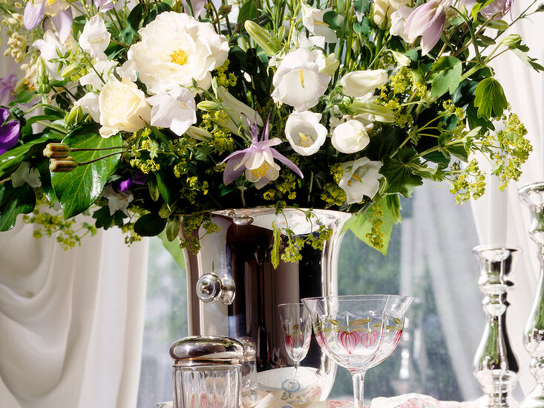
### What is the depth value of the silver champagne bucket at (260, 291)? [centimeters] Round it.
around 134 cm

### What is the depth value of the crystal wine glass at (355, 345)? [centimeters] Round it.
around 126 cm

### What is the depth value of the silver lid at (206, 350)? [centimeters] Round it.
around 126 cm

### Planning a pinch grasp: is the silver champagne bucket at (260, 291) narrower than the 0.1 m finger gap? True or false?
false

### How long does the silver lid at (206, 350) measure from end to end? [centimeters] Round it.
around 7 cm

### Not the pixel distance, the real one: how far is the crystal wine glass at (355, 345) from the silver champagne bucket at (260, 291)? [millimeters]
around 130 mm

